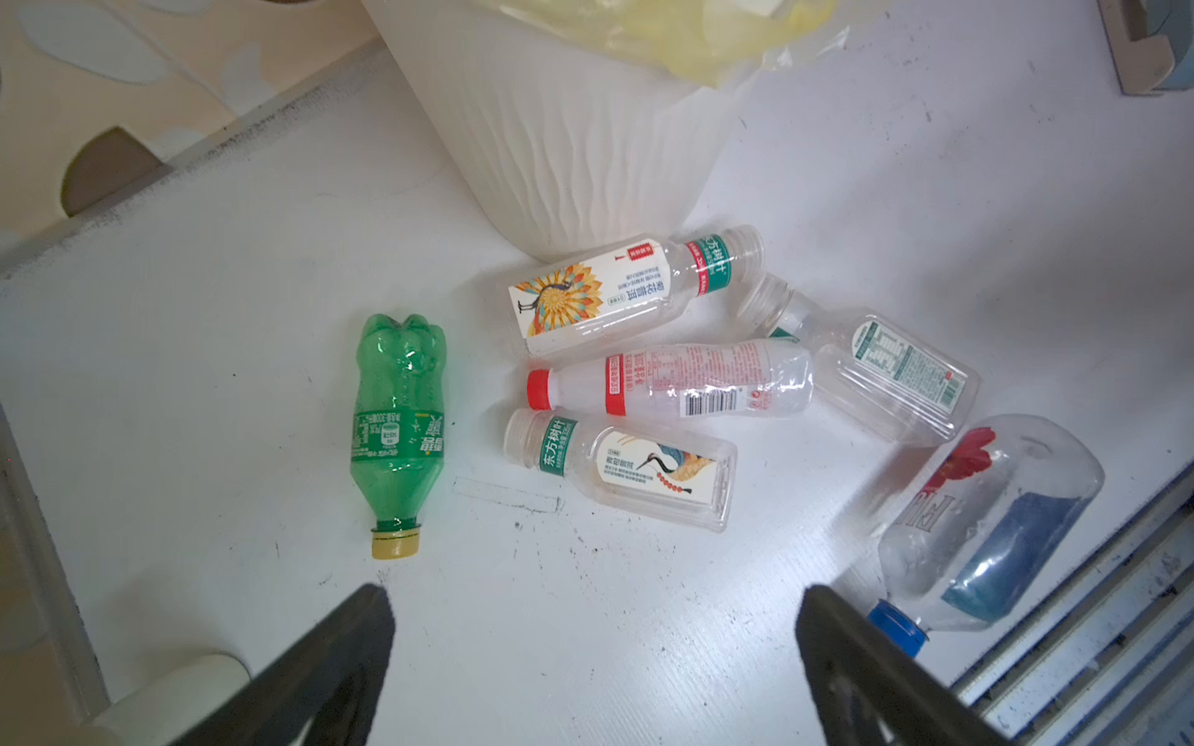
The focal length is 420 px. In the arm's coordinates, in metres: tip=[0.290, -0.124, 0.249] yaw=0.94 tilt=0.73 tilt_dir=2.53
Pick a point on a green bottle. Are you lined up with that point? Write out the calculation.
Green bottle: pixel (395, 467)
Where the gripper would land, going straight down: (596, 530)
Error right in the image ≈ -0.135 m
Error up in the image ≈ 0.043 m
Image right, in the arm's axes = (cos(yaw), sin(yaw)) = (cos(0.94), sin(0.94)) = (0.590, 0.808)
Image up, in the arm's axes = (-sin(yaw), cos(yaw)) = (-0.808, 0.590)
Move = error right · image right + error up · image up = -0.135 · (0.590, 0.808) + 0.043 · (-0.808, 0.590) = (-0.114, -0.084) m
Goal = tip + move = (0.290, -0.124) + (-0.114, -0.084) = (0.176, -0.208) m
Distance to move = √((-0.114)² + (-0.084)²) = 0.142 m
Lined up (within 0.02 m)? 0.142 ≥ 0.02, so no
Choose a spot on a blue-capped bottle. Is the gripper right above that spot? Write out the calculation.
Blue-capped bottle: pixel (976, 534)
Where the gripper would land, going straight down: (596, 530)
Error right in the image ≈ 0.242 m
Error up in the image ≈ -0.002 m
Image right, in the arm's axes = (cos(yaw), sin(yaw)) = (cos(0.94), sin(0.94)) = (0.590, 0.808)
Image up, in the arm's axes = (-sin(yaw), cos(yaw)) = (-0.808, 0.590)
Move = error right · image right + error up · image up = 0.242 · (0.590, 0.808) + (-0.002) · (-0.808, 0.590) = (0.144, 0.194) m
Goal = tip + move = (0.290, -0.124) + (0.144, 0.194) = (0.434, 0.070) m
Distance to move = √(0.144² + 0.194²) = 0.242 m
Lined up (within 0.02 m)? 0.242 ≥ 0.02, so no
